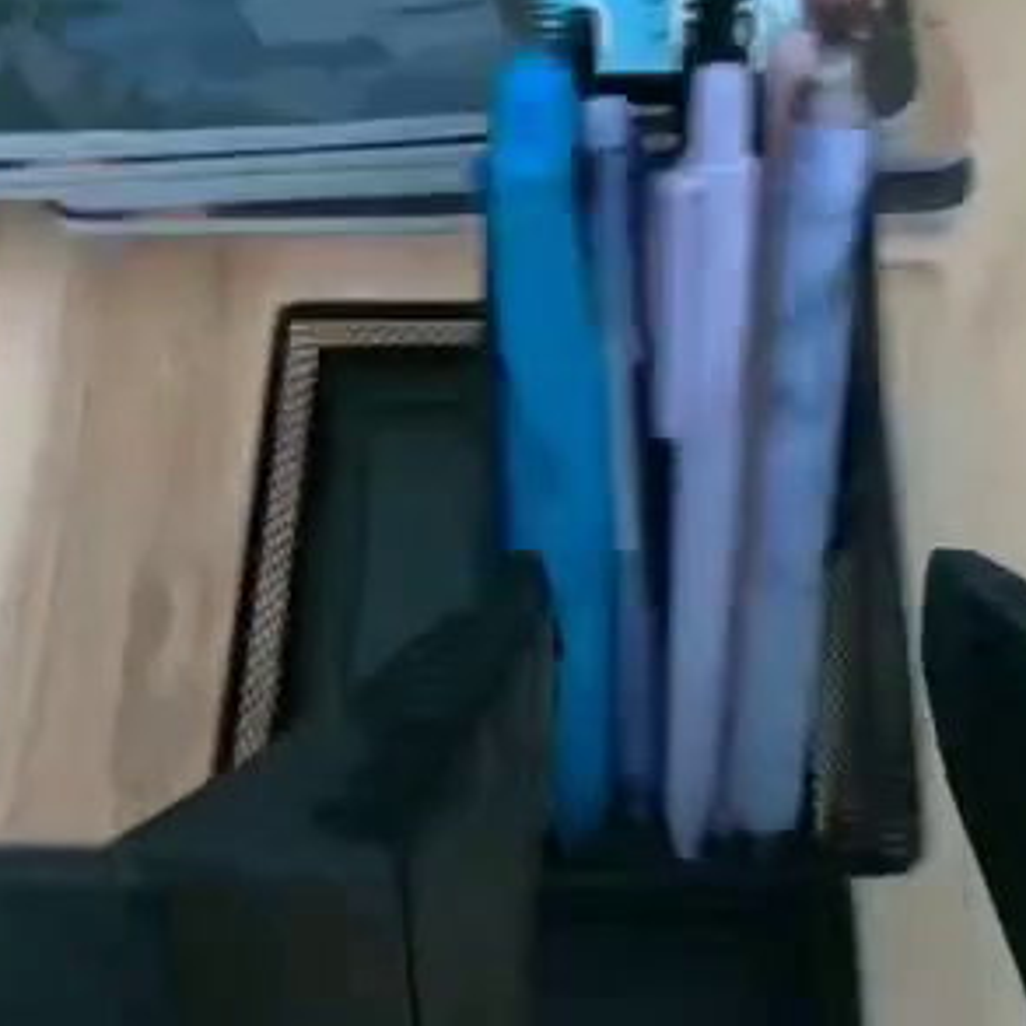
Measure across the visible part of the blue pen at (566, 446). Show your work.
Actual size ≈ 1.3 cm
Edges: (505, 451), (606, 443)
Apparent size = sqrt((606 - 505)^2 + (451 - 443)^2) = 101 px
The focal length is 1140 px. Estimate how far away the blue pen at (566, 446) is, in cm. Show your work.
Depth = focal length * actual size / apparent size = 1140 * 1.3 / 101 = 14.7 cm
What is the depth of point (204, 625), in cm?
23.6
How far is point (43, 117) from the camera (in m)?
0.238
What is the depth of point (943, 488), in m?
0.241
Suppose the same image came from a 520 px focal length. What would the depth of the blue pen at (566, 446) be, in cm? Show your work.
Depth = focal length * actual size / apparent size = 520 * 1.3 / 101 = 6.7 cm
